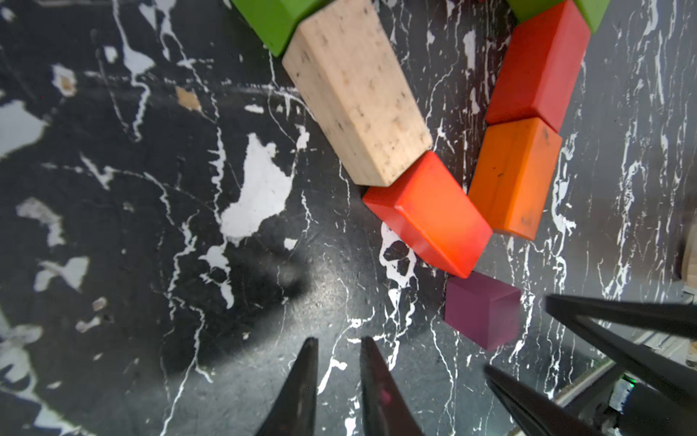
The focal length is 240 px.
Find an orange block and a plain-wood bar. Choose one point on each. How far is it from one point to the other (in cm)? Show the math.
Orange block: at (512, 177), depth ≈ 12.9 cm
Plain-wood bar: at (358, 95), depth ≈ 8.6 cm
Gap in the image plane ≈ 8.8 cm
Depth gap = 12.9 − 8.6 = 4.3 cm
Straight-line distance = √(gap in the image plane² + depth gap²) = √(8.8² + 4.3²) = 9.8 cm
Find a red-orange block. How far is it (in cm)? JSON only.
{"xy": [434, 215], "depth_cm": 10.7}
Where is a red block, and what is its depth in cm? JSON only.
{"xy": [539, 64], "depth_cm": 13.0}
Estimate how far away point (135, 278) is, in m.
0.09
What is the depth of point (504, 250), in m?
0.18
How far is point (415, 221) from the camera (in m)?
0.10
